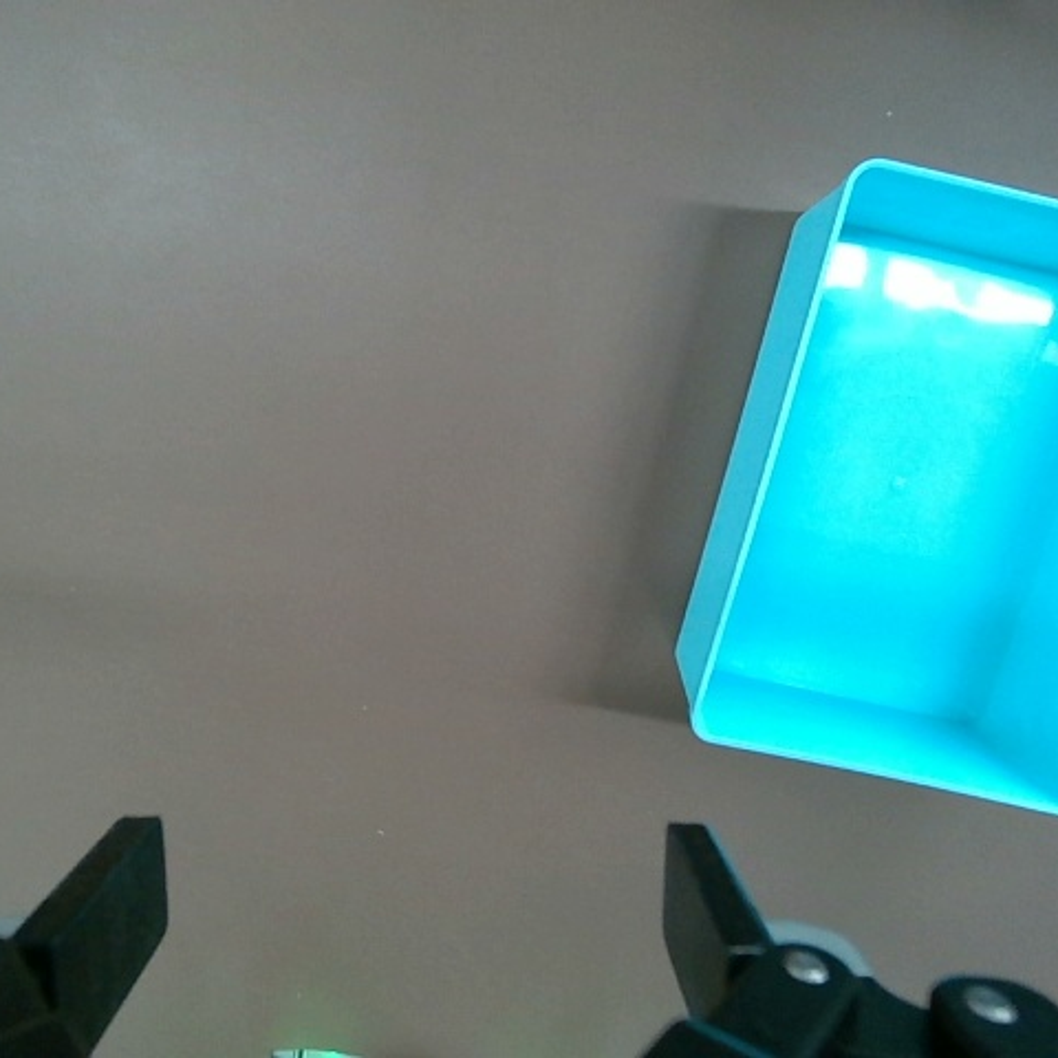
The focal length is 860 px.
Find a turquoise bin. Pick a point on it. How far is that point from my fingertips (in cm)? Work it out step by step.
Where the fingertips would meet: pixel (422, 843), depth ≈ 16.4 cm
Turquoise bin: pixel (931, 600), depth ≈ 56.8 cm
Ahead = object depth - fingertip depth = 56.8 - 16.4 = 40.4 cm
Right of the fingertips ≈ 31.4 cm
Down from the fingertips ≈ -1.4 cm
Total distance = √(ahead² + right² + down²) = √(40.4² + 31.4² + (-1.4)²) = 51.2 cm
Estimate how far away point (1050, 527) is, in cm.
55.5
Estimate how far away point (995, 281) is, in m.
0.524
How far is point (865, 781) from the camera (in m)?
0.601
